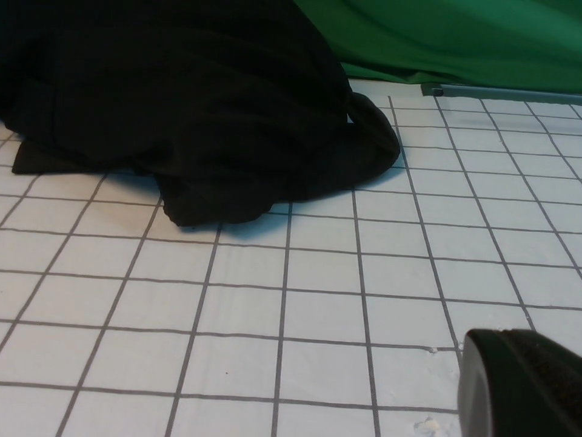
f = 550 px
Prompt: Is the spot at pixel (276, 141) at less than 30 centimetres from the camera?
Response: Nope.

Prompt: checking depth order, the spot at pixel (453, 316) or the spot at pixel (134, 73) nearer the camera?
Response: The spot at pixel (453, 316).

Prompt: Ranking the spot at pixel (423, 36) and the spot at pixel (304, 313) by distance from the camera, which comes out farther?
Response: The spot at pixel (423, 36).

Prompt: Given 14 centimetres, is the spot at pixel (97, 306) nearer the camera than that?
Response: Nope.

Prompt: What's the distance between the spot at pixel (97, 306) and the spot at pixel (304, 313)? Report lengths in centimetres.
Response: About 11.7 centimetres.

